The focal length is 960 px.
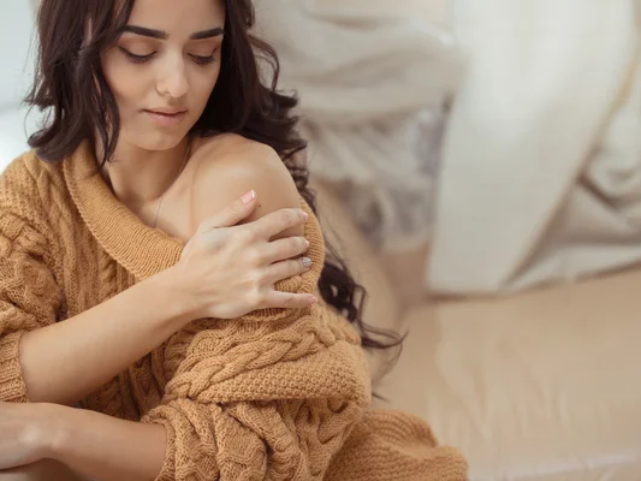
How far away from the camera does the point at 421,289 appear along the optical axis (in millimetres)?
2478

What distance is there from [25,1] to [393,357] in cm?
91

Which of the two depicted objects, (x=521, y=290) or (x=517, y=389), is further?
(x=521, y=290)

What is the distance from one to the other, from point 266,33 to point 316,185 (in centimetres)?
37

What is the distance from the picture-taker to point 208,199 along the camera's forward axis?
1.19 m

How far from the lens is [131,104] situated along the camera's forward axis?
3.89 feet

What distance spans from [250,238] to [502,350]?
3.58 feet

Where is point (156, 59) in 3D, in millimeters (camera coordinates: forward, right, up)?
(1149, -196, 216)

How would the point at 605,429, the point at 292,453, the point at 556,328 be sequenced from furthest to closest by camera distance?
the point at 556,328 > the point at 605,429 > the point at 292,453

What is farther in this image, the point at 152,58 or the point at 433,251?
the point at 433,251

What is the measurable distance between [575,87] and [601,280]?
0.48m

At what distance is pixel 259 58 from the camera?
1413 mm

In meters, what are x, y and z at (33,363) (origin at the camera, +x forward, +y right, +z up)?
(1.15, -0.34, -0.15)

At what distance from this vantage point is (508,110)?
92.9 inches

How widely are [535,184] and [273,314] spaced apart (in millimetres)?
1337

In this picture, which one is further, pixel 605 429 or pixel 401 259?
pixel 401 259

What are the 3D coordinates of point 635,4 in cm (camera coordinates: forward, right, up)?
(227, 75, 56)

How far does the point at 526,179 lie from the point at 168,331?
139 centimetres

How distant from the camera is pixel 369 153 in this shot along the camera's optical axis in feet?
7.86

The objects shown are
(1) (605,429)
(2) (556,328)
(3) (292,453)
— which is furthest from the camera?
(2) (556,328)

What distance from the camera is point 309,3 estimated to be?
2327 millimetres

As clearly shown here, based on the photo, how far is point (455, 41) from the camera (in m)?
2.45

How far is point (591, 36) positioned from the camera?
2319 mm
